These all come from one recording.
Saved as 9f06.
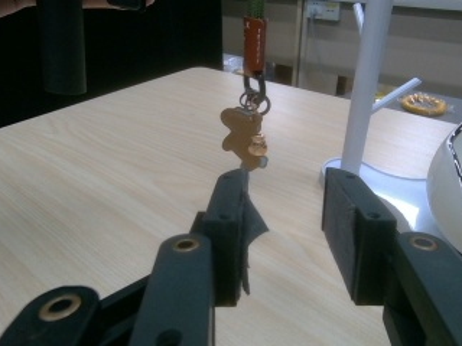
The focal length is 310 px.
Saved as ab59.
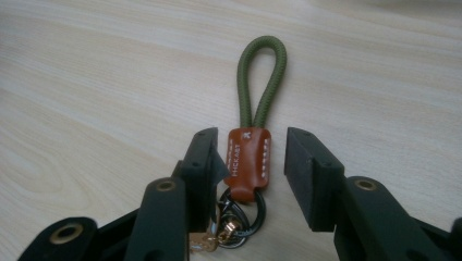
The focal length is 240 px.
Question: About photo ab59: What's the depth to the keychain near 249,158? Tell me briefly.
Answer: I'd say 12.8 cm.

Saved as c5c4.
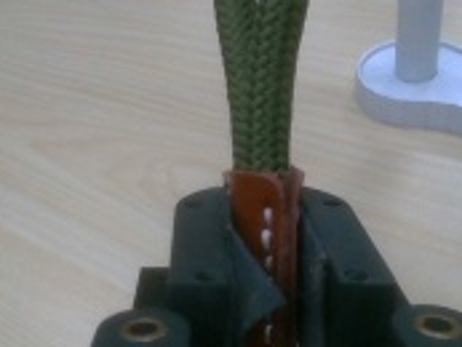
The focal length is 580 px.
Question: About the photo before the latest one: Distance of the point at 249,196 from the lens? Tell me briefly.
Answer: Looks like 12.4 cm.

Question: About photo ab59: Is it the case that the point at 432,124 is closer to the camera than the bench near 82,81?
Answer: Yes

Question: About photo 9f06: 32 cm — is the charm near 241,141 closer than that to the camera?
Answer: Yes

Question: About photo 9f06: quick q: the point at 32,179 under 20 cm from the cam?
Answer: No

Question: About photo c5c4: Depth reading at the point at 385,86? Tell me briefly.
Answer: I'd estimate 29.0 cm.

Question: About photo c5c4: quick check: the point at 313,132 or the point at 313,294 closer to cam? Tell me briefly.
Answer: The point at 313,294, by the look of it.

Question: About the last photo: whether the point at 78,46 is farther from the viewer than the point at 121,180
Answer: Yes

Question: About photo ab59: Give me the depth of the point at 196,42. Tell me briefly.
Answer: 17.9 cm or so.

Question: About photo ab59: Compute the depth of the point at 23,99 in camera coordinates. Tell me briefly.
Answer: 21.1 cm, roughly.

